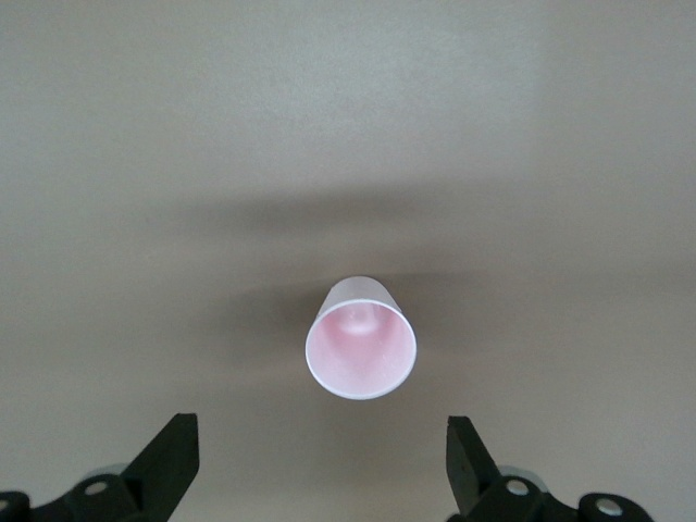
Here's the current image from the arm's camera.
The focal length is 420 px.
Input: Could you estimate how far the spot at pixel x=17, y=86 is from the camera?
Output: It's about 12.2 inches away.
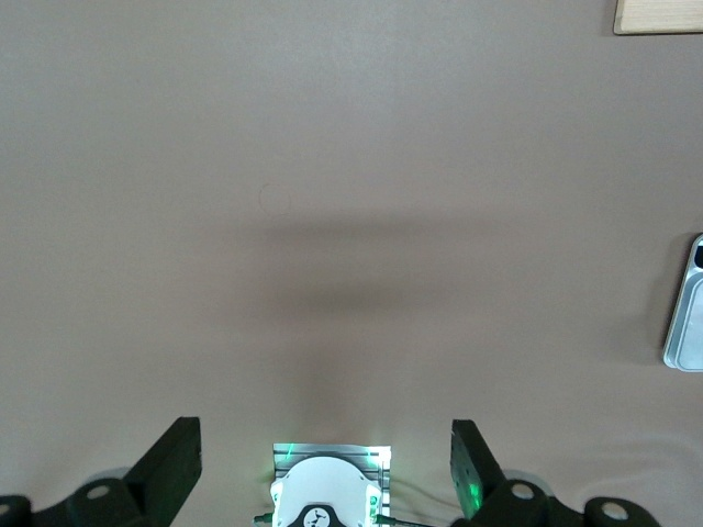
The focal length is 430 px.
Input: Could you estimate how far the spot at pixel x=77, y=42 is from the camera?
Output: It's about 20.1 inches away.
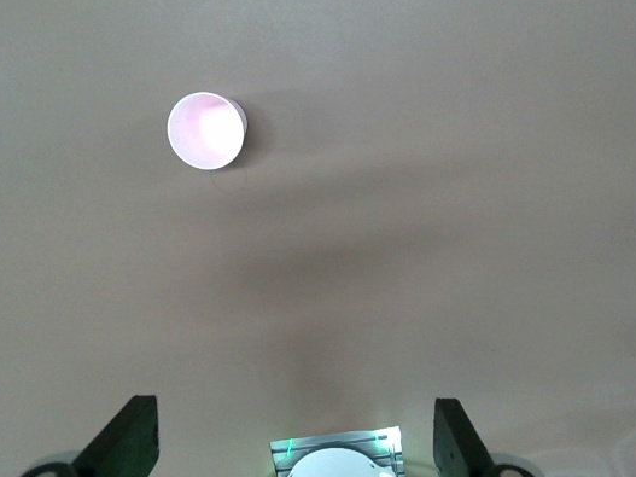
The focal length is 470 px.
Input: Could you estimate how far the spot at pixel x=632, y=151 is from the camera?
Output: It's about 21.6 inches away.
